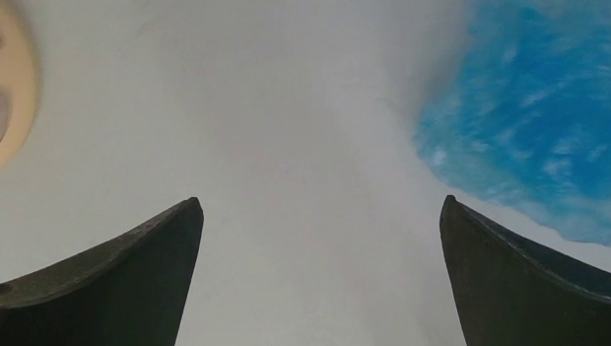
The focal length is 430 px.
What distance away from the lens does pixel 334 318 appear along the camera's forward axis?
379 millimetres

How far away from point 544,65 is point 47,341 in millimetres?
282

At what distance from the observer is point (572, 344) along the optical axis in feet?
0.233

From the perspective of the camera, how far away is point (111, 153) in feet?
1.330

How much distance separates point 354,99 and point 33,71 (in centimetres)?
29.4

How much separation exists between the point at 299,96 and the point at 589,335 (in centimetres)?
31.0

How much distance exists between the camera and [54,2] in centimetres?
39.8

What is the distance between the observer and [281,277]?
1.262ft

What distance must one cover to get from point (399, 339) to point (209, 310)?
0.579 feet

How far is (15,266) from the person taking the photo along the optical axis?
1.472 feet

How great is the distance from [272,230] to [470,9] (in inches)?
9.48

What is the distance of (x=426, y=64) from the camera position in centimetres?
33.1

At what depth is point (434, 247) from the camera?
0.350 metres

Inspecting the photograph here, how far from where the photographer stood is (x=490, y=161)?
11.47 inches

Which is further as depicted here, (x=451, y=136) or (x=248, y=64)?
(x=248, y=64)

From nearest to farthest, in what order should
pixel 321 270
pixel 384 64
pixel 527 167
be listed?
pixel 527 167 → pixel 384 64 → pixel 321 270

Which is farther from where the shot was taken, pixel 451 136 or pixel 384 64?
pixel 384 64

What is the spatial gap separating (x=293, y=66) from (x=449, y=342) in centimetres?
26.9

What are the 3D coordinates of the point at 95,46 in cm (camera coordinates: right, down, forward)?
(-19.3, -11.6, 39.4)

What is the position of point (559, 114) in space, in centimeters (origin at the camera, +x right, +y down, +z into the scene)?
(15.8, -3.6, 25.5)

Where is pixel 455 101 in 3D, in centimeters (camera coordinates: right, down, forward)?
(10.6, -5.1, 29.5)

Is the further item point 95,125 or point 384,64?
point 95,125

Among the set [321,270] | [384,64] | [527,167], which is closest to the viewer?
[527,167]
